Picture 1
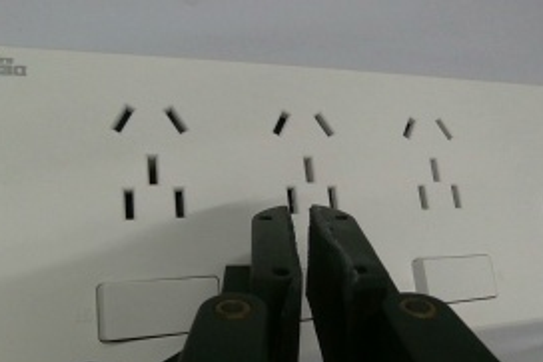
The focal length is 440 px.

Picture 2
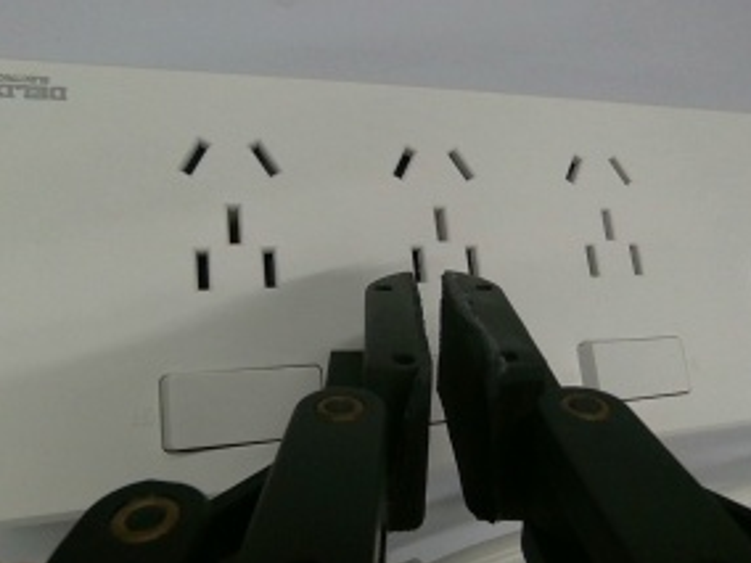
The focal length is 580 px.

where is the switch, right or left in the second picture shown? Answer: Right.
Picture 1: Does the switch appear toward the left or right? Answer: Right.
